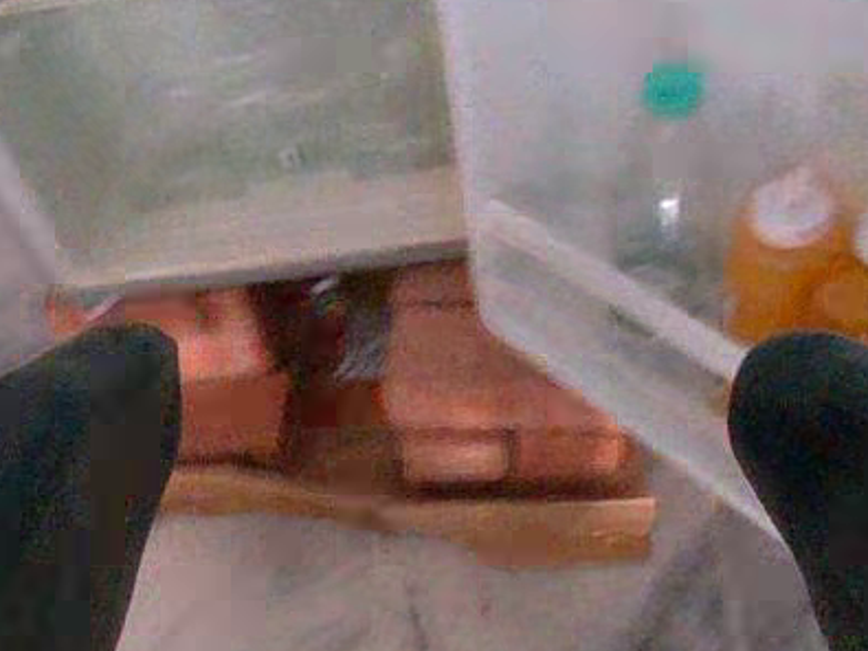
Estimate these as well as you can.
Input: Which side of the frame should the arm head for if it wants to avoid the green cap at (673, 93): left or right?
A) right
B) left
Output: B) left
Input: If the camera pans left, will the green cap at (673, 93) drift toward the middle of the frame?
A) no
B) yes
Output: A) no
